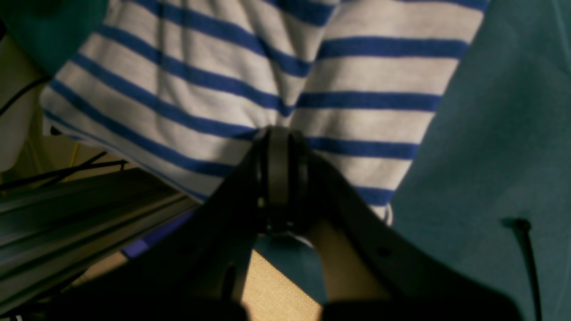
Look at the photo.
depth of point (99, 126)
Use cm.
~14.9 centimeters

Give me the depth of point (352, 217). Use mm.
~68 millimeters

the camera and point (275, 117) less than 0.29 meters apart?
yes

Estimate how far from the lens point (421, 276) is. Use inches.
~2.0 inches

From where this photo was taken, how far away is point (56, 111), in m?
~0.154 meters

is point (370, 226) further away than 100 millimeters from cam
no

